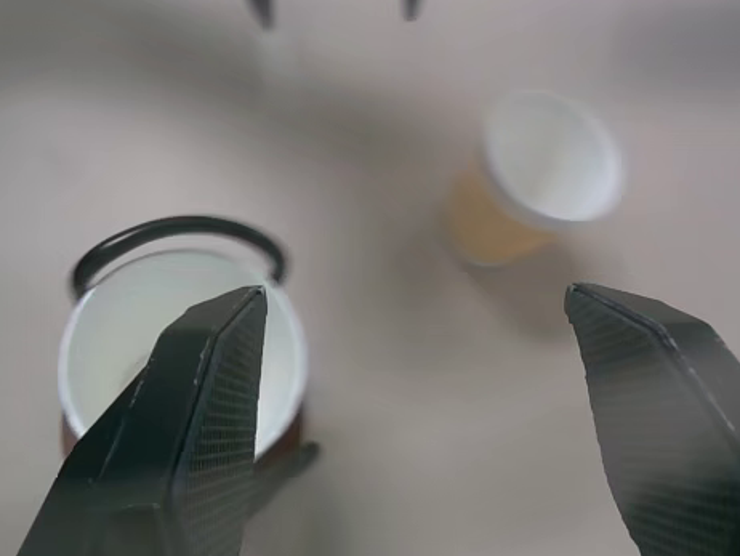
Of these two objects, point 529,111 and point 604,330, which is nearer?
point 604,330

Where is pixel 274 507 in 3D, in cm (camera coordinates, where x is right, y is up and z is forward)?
(-4.4, -10.6, 29.6)

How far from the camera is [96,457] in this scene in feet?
0.207

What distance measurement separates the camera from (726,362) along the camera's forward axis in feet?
0.238

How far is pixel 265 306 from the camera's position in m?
0.101

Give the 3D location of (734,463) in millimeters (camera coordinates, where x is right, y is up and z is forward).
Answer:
(36, -18, 64)

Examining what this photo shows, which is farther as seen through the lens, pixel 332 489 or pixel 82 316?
pixel 332 489

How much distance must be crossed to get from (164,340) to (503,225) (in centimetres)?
27.3

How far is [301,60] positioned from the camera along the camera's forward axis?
375mm

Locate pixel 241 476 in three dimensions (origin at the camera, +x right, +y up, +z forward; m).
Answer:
(-0.017, -0.026, 0.083)

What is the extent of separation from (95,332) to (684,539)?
0.596 ft

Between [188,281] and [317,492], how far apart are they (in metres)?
0.137

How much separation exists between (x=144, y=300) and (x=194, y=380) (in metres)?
0.153

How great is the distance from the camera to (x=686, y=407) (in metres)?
0.070

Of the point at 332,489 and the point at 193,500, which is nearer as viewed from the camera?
the point at 193,500

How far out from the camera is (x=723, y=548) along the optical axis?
66mm

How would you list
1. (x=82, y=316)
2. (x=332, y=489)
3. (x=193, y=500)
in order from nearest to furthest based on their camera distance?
(x=193, y=500) < (x=82, y=316) < (x=332, y=489)

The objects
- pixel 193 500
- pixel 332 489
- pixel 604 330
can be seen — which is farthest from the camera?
pixel 332 489

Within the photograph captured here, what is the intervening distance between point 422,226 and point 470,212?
3.5cm

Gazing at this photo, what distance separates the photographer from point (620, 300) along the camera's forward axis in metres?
0.090

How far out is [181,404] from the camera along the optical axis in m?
0.068

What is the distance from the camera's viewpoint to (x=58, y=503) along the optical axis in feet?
0.197
